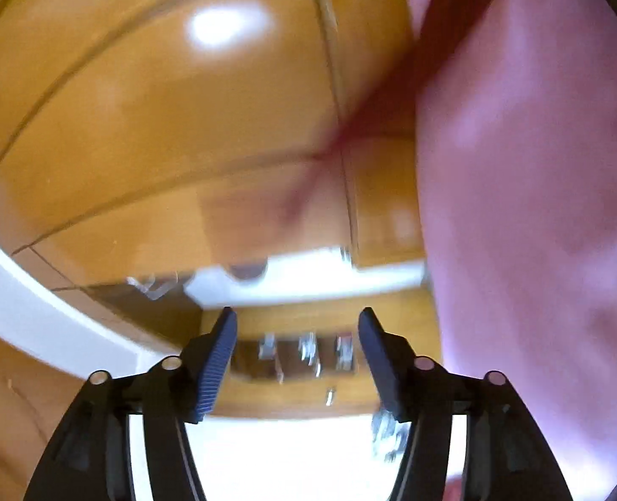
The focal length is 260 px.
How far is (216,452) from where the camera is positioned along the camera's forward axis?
190.0cm

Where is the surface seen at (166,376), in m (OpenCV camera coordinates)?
(-0.039, 0.035, 0.059)

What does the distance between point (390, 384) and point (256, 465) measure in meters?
2.592

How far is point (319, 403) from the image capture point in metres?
1.865

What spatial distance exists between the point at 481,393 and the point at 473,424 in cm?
1.0

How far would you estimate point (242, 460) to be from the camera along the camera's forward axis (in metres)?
1.803

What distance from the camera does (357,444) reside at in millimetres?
1610

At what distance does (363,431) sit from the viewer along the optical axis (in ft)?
5.413

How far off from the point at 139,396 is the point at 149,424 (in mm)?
17

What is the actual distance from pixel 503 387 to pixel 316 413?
220.8 centimetres

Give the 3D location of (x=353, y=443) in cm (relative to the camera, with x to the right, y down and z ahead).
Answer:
(36.7, 152.3, 163.0)

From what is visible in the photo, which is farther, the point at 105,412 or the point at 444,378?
the point at 444,378

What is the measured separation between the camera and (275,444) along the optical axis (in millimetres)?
1820

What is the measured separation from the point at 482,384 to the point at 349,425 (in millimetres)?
2148

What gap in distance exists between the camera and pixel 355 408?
1741 millimetres

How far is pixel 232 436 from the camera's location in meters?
1.965

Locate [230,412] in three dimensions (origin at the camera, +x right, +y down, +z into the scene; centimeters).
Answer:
(-73.4, 157.1, 208.0)

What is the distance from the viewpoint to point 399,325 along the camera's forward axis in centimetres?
176.1

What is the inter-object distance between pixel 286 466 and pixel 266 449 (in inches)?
9.74
